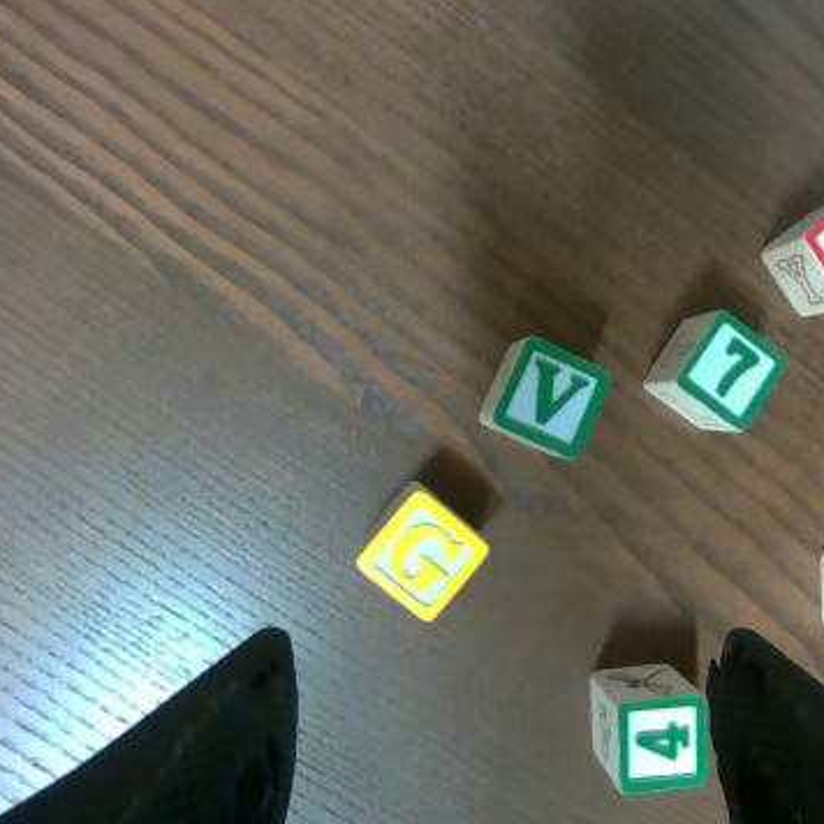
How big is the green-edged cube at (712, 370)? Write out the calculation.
Physical span ≈ 3.8 cm
Opposite edges: (669, 341), (761, 402)
Apparent span = √((761 - 669)² + (402 - 341)²) = 110 px
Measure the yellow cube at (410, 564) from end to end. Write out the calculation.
Physical span ≈ 3.1 cm
Opposite edges: (387, 593), (452, 515)
Apparent span = √((452 - 387)² + (593 - 515)²) = 102 px
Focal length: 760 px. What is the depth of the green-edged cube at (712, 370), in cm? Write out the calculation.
Depth = focal length · physical span / apparent span = 760 · 3.8 / 110 = 26.3 cm
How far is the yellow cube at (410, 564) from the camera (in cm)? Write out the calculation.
Depth = focal length · physical span / apparent span = 760 · 3.1 / 102 = 23.1 cm
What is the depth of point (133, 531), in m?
0.243
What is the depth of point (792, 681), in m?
0.077
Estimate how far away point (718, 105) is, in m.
0.276
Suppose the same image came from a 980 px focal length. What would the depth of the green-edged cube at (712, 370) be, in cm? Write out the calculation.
Depth = focal length · physical span / apparent span = 980 · 3.8 / 110 = 33.9 cm
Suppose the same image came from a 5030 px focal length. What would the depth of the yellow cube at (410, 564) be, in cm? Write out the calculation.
Depth = focal length · physical span / apparent span = 5030 · 3.1 / 102 = 152.9 cm
